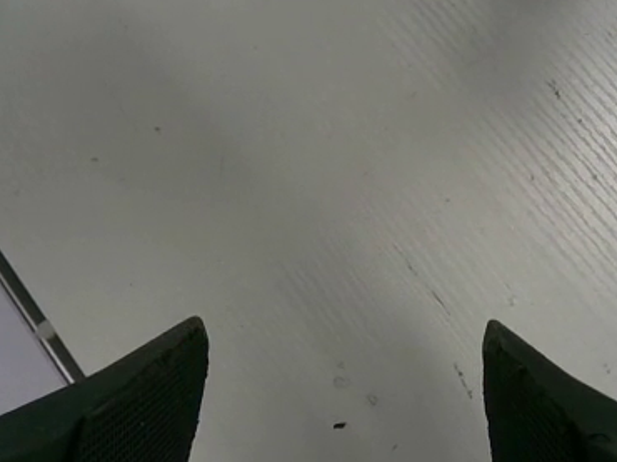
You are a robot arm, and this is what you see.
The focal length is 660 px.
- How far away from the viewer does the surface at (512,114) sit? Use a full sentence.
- Relative to the camera, the surface at (512,114) sits at a depth of 10.4in.
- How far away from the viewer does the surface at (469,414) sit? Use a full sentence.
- Relative to the camera, the surface at (469,414) sits at a depth of 10.5in.
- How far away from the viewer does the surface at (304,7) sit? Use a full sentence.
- Relative to the camera, the surface at (304,7) sits at a depth of 11.5in.
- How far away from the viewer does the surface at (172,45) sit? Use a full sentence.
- Relative to the camera, the surface at (172,45) sits at a depth of 12.2in.
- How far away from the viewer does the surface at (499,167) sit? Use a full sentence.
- Relative to the camera, the surface at (499,167) sits at a depth of 10.5in.
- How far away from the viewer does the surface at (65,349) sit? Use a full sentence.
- Relative to the camera, the surface at (65,349) sits at a depth of 12.7in.
